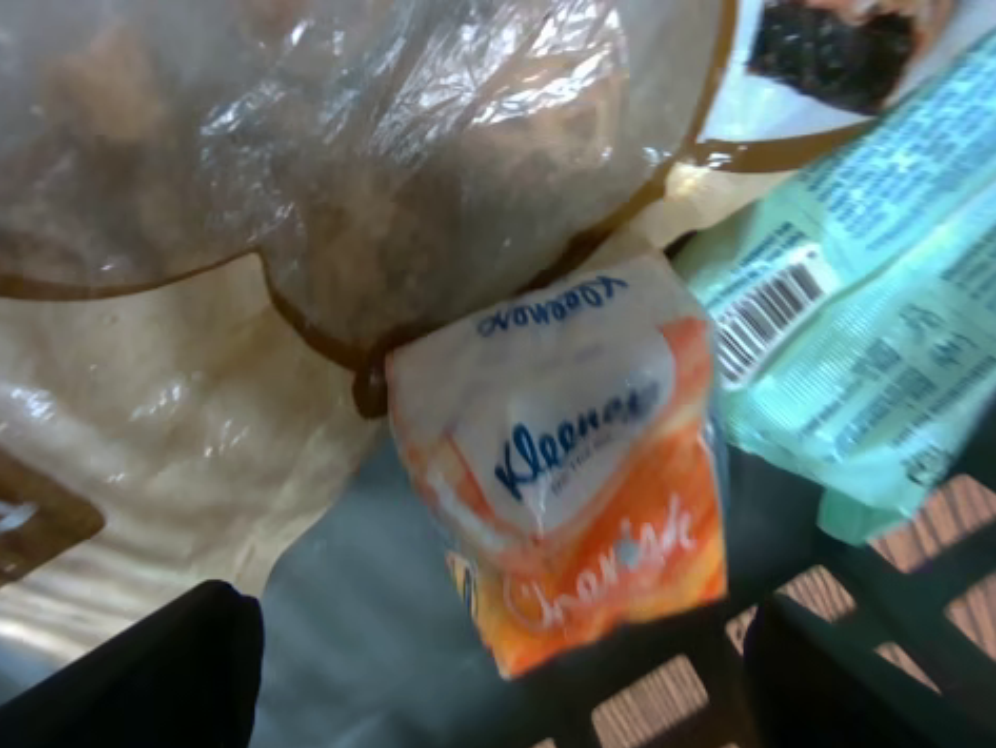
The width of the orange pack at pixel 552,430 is 4.6 cm.
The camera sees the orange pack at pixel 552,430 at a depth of 10.1 cm.
